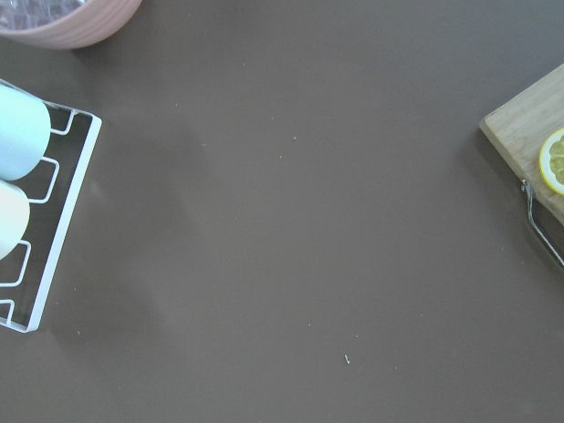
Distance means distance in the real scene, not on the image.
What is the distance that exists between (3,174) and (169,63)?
0.189m

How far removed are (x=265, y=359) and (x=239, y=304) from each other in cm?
5.5

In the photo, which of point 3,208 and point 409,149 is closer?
point 3,208

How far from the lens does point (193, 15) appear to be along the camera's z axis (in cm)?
43.9

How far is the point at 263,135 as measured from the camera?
0.412m

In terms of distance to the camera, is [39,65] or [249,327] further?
[39,65]

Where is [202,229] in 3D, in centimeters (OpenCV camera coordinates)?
(-7.7, 1.7, 41.2)

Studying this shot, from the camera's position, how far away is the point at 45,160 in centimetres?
42.2

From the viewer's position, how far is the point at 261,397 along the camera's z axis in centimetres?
38.4

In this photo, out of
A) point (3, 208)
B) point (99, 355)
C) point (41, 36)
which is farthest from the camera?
point (99, 355)

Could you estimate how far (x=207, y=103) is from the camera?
425 millimetres

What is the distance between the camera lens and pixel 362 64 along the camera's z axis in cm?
40.3

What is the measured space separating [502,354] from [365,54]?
0.294 meters

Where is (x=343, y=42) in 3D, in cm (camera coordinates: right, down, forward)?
(5.9, -16.3, 40.8)

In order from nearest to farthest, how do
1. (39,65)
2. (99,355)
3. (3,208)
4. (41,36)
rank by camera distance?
(3,208) → (41,36) → (99,355) → (39,65)

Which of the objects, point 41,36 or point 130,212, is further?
point 130,212

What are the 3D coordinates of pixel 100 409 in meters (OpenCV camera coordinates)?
(-0.175, 0.192, 0.409)

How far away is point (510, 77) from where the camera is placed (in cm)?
37.9

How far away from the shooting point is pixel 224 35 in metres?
0.430

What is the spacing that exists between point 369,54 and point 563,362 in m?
0.317

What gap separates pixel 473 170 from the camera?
0.375 m

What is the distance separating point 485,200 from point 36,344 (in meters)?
0.452

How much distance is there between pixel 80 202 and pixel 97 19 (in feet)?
0.584
